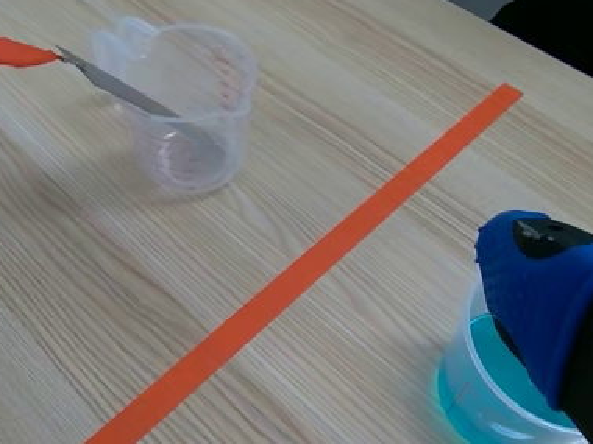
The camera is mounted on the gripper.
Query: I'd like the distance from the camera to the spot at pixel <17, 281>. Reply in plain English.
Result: Somewhere near 38.6 cm.
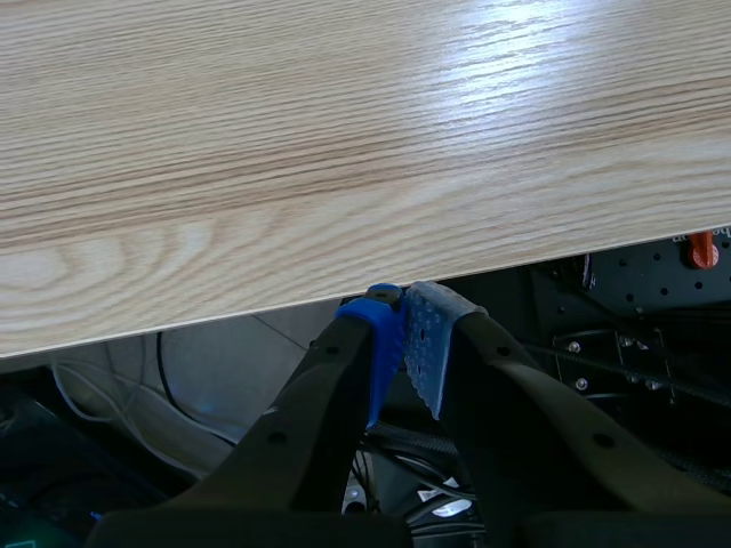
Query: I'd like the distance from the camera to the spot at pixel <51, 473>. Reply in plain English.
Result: Somewhere near 77.2 cm.
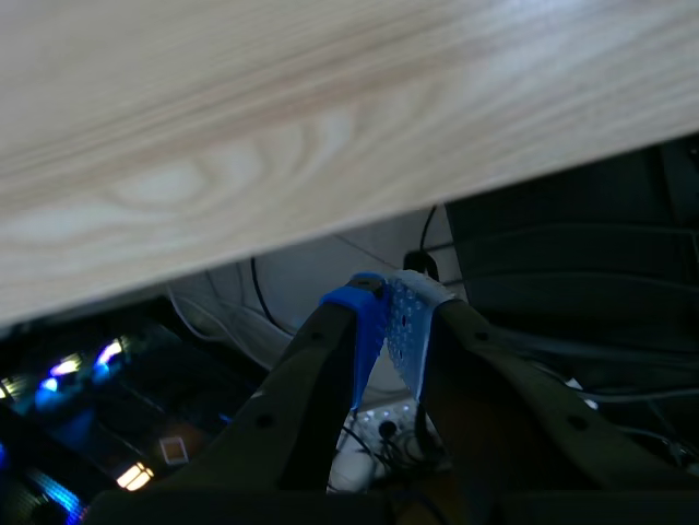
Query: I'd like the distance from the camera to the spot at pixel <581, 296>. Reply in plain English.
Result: Somewhere near 34.3 cm.
